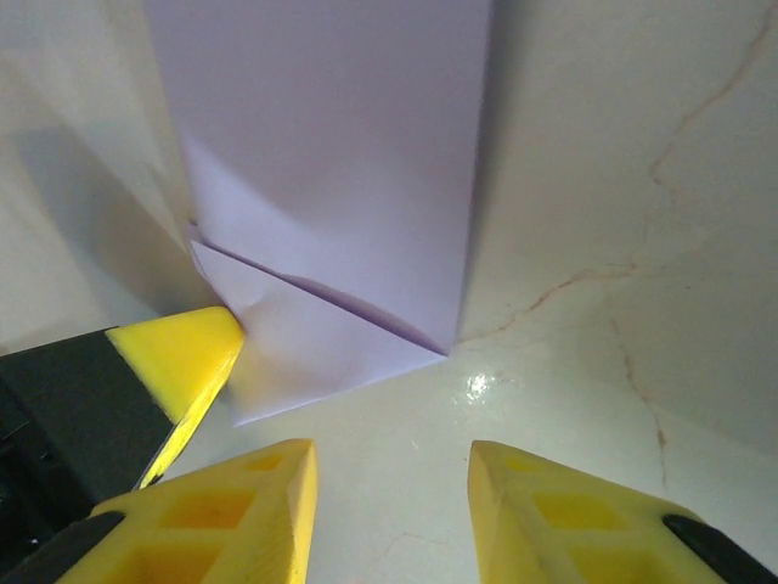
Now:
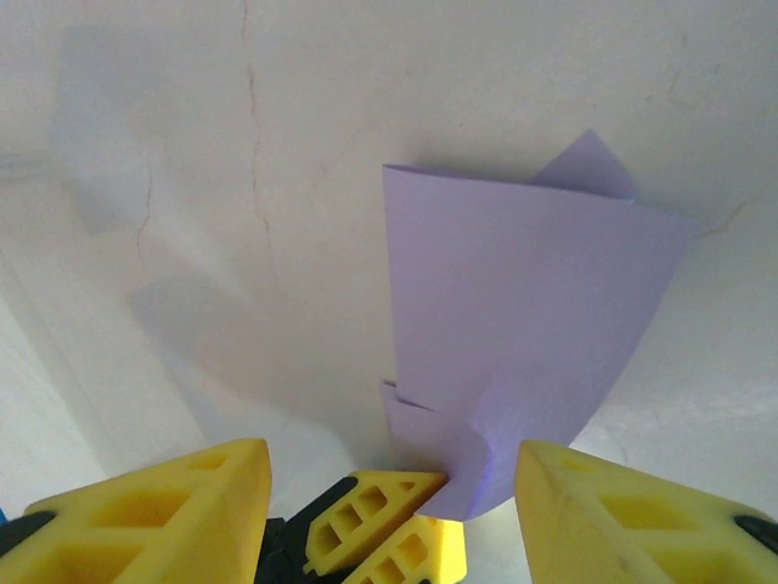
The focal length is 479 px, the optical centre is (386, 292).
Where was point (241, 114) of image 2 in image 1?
out of view
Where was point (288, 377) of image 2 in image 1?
[146, 223]
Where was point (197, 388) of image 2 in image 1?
[49, 239]
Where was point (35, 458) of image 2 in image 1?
out of view
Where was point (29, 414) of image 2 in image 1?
out of view
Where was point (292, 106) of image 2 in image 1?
out of view
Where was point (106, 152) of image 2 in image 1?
out of view
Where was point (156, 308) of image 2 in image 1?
out of view
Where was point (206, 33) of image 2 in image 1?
out of view
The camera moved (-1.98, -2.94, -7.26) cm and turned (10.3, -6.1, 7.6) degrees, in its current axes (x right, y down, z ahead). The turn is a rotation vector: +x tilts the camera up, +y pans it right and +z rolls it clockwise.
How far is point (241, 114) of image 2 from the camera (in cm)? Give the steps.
In image 1: out of view, so can't triangulate
Estimated depth ≈ 21.1 cm
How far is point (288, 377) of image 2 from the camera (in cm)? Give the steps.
In image 1: (146, 223)
Lens distortion: small
Without the rotation = (146, 223) rotated by (-10.3, 6.1, -7.6) degrees = (207, 338)
Parallax in x = 207 - 288 = -81 px
Pixels from centre = 207 - 386 = -179 px
Depth = (focal length × move right - pixels from centre × move ahead) / parallax = (479 × (-1.98) - (-179) × (-7.26)) / (-81) = (-948.42 - 1299.54) / (-81) = -2247.96 / (-81) = 27.8 cm
